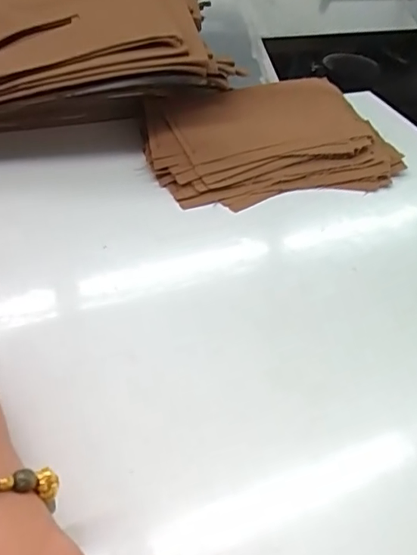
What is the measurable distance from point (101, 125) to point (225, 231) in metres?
0.21

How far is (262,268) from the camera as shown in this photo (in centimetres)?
49.3

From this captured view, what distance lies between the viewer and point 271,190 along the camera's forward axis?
18.44 inches

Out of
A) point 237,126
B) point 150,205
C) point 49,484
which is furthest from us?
point 237,126

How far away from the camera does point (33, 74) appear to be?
444 millimetres

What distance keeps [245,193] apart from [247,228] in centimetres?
3.5

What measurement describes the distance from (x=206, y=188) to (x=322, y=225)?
12.1cm

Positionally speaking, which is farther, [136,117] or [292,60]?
[292,60]

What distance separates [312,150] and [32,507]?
0.40m

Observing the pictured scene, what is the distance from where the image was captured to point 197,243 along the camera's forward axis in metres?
0.47

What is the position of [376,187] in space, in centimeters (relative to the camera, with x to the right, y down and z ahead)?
(17.0, -9.1, 47.8)

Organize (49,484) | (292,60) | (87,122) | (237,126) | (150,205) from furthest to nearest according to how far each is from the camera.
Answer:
(292,60), (87,122), (237,126), (150,205), (49,484)

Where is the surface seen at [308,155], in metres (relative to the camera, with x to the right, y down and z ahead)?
(0.102, -0.125, 0.485)

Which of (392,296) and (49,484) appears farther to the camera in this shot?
(392,296)

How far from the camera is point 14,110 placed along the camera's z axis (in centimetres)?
50.3

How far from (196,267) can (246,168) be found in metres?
0.11

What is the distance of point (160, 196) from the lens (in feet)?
1.50

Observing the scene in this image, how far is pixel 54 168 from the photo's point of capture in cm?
47.9

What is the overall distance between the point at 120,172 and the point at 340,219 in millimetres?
222

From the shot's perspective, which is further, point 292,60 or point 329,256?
point 292,60

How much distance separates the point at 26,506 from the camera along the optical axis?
0.21 m

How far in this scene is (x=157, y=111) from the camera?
52.5 centimetres

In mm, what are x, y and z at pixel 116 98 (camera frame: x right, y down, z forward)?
(-99, -195, 530)
